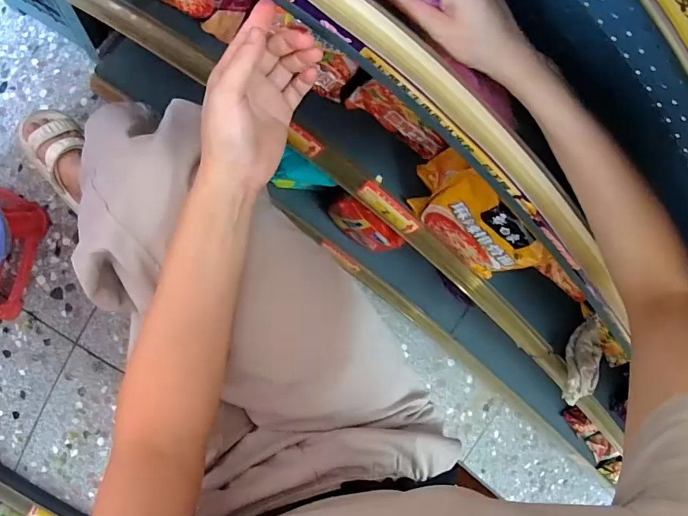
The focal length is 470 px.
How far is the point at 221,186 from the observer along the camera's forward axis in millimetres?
320

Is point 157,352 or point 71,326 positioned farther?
point 71,326

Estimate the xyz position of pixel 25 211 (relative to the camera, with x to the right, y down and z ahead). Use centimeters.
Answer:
(-65.0, -12.2, 80.4)

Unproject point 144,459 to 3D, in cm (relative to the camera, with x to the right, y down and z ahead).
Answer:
(-13.9, 13.8, 28.4)

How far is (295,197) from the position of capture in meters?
0.84

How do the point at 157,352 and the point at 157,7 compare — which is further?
the point at 157,7

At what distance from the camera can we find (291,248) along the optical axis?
396mm

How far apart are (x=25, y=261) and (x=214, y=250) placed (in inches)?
28.38

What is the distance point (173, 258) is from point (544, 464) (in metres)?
1.48

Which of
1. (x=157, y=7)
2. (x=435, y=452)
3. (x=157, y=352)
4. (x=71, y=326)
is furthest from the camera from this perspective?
(x=71, y=326)

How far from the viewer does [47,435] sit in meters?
0.86

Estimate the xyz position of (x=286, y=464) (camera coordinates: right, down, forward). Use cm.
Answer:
(-5.1, 18.7, 39.5)

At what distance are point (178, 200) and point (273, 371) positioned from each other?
165mm

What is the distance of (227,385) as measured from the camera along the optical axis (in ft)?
1.26

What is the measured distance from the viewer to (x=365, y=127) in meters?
0.60

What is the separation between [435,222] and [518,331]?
0.814 ft

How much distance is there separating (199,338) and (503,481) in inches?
51.54

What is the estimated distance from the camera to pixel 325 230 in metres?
0.88

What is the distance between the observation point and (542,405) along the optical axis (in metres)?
1.10

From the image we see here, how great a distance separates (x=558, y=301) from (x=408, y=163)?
12.85 inches

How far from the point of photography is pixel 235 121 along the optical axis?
0.30 m

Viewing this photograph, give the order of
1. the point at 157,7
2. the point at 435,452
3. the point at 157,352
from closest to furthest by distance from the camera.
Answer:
the point at 157,352 → the point at 435,452 → the point at 157,7

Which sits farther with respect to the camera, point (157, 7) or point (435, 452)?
point (157, 7)
